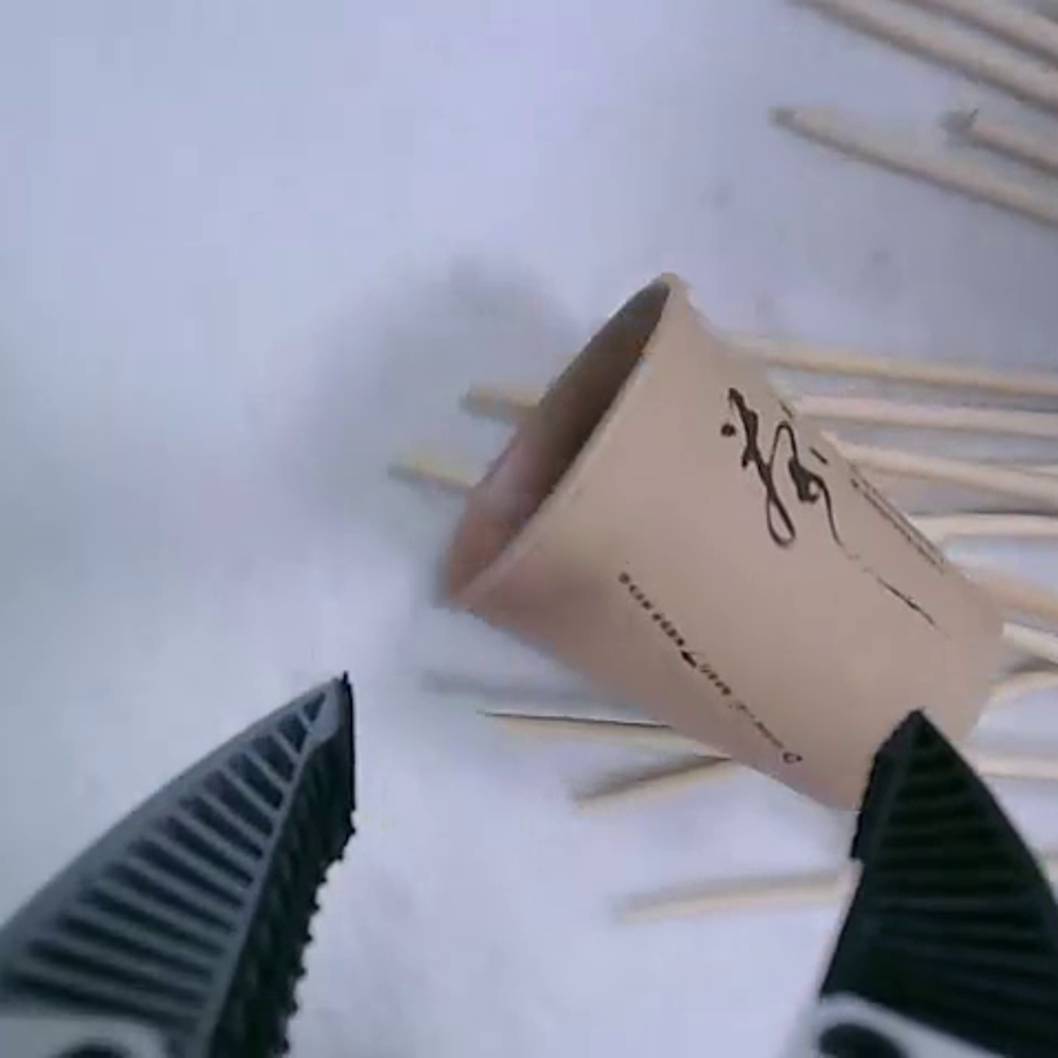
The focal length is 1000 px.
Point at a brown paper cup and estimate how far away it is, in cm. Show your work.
Pixel: (666, 530)
Opposite edges: (618, 692), (849, 467)
Apparent size = sqrt((849 - 618)^2 + (692 - 467)^2) = 322 px
True size: about 5.2 cm
Distance from the camera = focal length * true size / apparent size = 1000 * 5.2 / 322 = 16.1 cm
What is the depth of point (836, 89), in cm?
20.1
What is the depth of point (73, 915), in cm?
8.9
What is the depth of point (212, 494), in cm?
23.1
